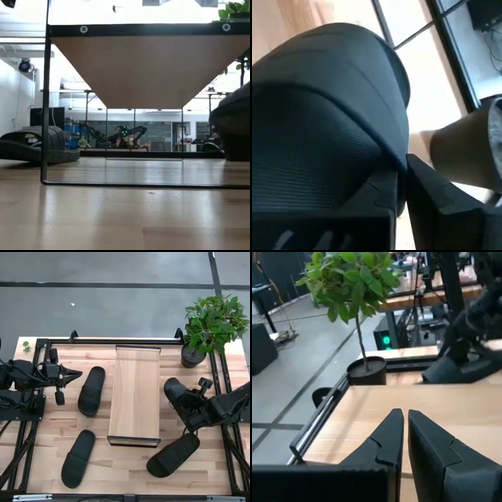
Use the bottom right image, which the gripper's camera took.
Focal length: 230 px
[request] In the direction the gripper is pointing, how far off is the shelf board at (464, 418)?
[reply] It's 218 mm.
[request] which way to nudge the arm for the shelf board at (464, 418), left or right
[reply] Right, judging by the image.
